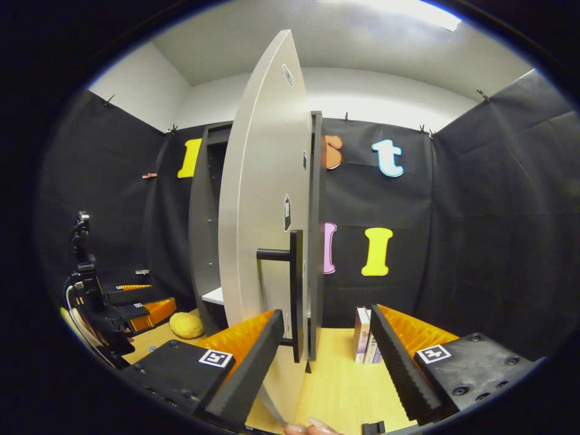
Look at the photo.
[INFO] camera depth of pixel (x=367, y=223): 84.9cm
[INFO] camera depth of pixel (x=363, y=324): 44.0cm
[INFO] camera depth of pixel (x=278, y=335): 12.3cm
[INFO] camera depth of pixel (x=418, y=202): 80.1cm
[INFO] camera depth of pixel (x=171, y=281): 92.6cm
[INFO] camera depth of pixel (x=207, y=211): 58.9cm
